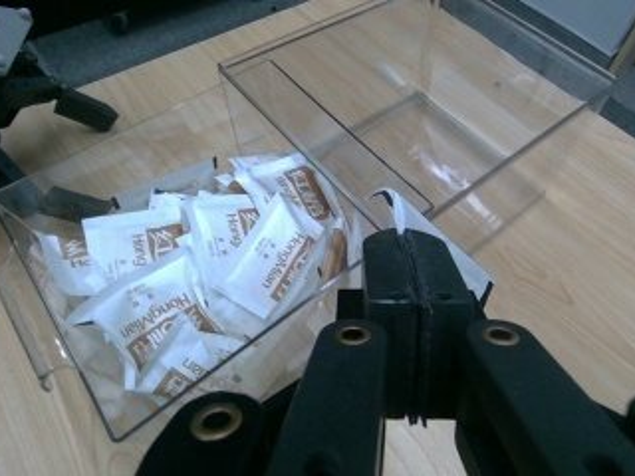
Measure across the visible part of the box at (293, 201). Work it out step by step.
True span ≈ 33.6 cm
Opposite edges: (28, 353), (563, 48)
Span in the image = √((563 − 28)² + (353 − 48)²) = 616 px
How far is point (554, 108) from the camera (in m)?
0.311
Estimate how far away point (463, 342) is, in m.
0.072
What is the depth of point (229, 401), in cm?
6.0
